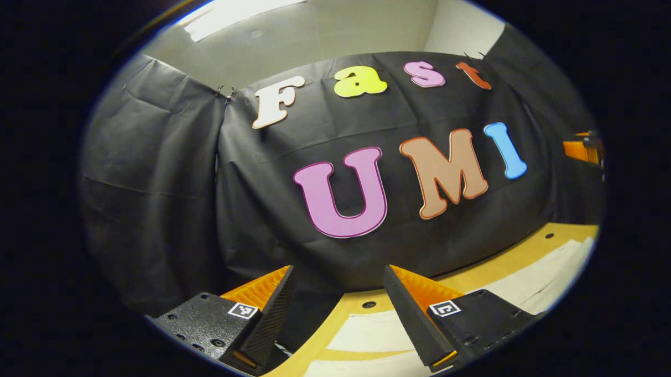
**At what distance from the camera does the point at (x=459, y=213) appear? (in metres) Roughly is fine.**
The point at (x=459, y=213) sits about 0.54m away.

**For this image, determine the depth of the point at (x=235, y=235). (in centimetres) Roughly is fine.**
67cm or so.

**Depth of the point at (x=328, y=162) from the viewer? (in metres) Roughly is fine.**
The camera is 0.63m from the point at (x=328, y=162).

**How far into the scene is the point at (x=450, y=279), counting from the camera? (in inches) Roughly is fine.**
Estimated at 20in.

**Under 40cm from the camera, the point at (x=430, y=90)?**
no

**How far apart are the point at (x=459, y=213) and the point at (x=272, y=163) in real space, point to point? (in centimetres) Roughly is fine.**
About 78cm, straight-line.

